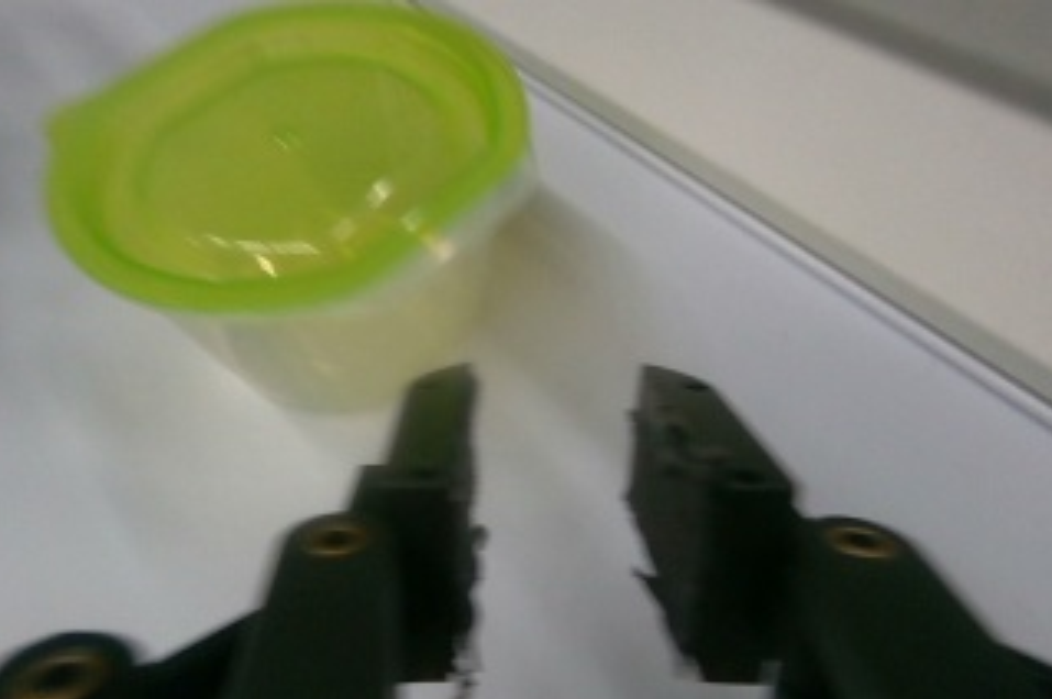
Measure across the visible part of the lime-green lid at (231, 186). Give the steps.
Physical size: about 10.1 cm
Opposite edges: (78, 263), (497, 53)
Size in the image = sqrt((497 - 78)^2 + (263 - 53)^2) = 469 px
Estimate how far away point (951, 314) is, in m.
0.174
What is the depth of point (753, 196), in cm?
20.4
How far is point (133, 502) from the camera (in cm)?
18.0
